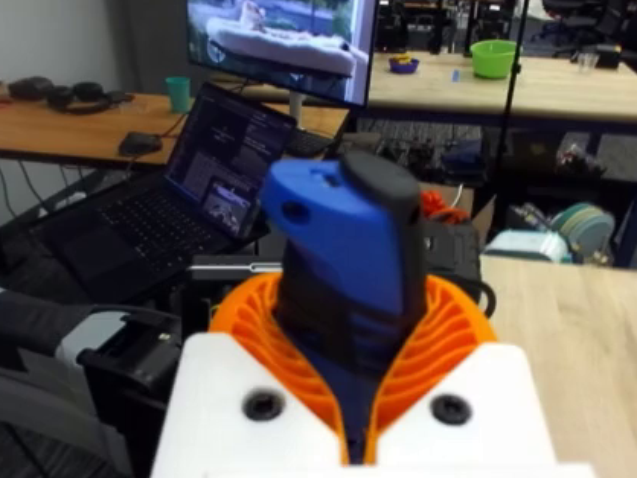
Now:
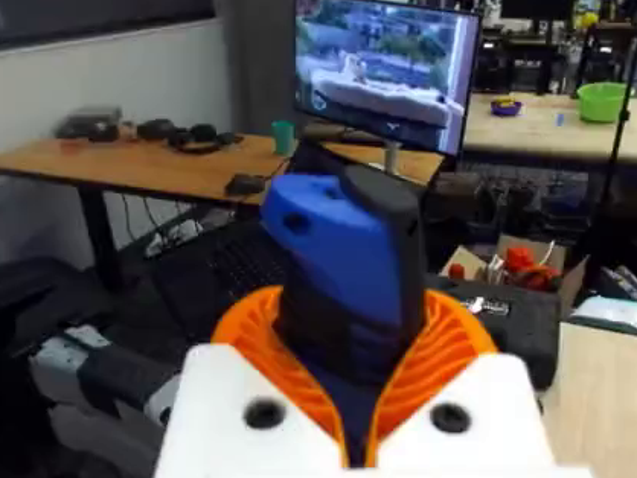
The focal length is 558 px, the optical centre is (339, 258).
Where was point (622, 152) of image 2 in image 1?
[515, 105]
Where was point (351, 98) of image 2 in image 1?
[250, 48]
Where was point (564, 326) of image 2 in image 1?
[483, 259]
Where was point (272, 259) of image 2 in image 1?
[180, 213]
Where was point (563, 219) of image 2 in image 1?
[461, 175]
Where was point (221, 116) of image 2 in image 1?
[105, 73]
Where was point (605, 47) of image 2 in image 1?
[494, 5]
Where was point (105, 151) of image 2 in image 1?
out of view
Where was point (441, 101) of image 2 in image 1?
[345, 49]
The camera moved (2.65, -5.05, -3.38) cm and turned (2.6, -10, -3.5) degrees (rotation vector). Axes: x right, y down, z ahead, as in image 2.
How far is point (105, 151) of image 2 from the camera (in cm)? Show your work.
Match in image 1: out of view, so can't triangulate
Estimated depth ≈ 188.6 cm
